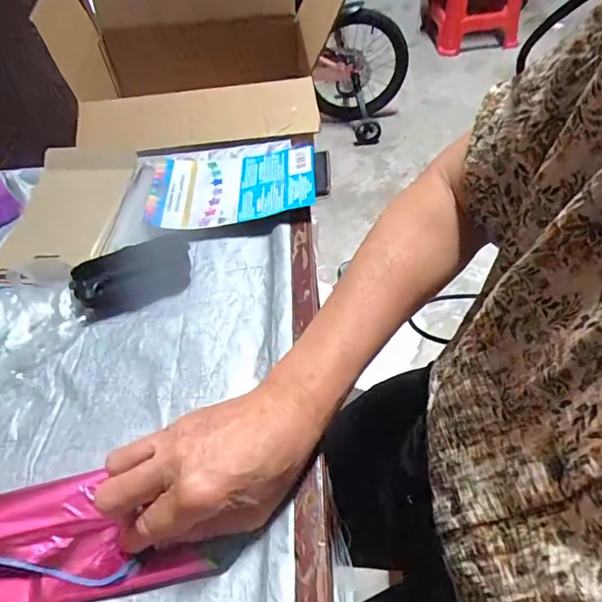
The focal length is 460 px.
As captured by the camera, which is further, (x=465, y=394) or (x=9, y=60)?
(x=9, y=60)

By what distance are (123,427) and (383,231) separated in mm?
256

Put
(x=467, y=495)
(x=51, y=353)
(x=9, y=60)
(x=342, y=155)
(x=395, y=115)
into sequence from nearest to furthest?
(x=467, y=495)
(x=51, y=353)
(x=9, y=60)
(x=342, y=155)
(x=395, y=115)

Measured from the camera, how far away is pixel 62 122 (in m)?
1.054

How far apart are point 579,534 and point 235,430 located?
190 millimetres

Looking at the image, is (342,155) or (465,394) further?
(342,155)

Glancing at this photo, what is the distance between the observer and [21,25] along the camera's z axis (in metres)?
0.803

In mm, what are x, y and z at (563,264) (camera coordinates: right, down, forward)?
(145, -20, 256)

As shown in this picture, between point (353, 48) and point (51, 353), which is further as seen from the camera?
point (353, 48)

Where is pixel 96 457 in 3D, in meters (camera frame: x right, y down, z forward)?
(-0.154, 0.118, 0.350)

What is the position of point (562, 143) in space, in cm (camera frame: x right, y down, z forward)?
(15.0, -9.0, 26.5)

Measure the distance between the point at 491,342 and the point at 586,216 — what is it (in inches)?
3.77

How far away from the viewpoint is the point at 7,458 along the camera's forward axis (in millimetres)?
359

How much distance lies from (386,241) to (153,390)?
0.223m

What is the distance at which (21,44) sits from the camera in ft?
2.723

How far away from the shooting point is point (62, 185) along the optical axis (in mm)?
572

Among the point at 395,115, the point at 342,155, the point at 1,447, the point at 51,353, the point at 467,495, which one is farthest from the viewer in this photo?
the point at 395,115

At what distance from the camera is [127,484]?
273mm

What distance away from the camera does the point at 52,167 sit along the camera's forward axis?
0.560m

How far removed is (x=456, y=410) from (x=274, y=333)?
15.9cm

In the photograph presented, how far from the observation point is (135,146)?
1.158m

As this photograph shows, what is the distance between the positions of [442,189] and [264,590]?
303mm

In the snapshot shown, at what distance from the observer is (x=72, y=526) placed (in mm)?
310
